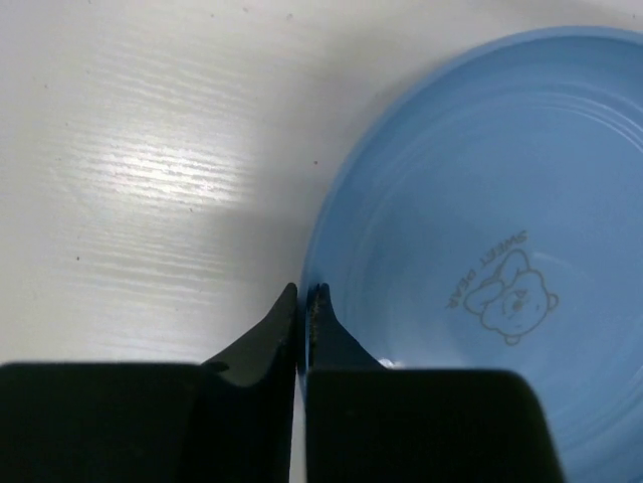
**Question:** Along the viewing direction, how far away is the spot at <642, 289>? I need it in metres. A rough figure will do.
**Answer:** 0.16m

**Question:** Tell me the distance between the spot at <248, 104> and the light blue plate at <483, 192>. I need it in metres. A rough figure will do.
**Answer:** 0.09m

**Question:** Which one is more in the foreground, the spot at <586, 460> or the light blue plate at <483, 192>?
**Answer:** The light blue plate at <483, 192>

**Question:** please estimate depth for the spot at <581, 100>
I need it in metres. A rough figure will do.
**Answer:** 0.14m

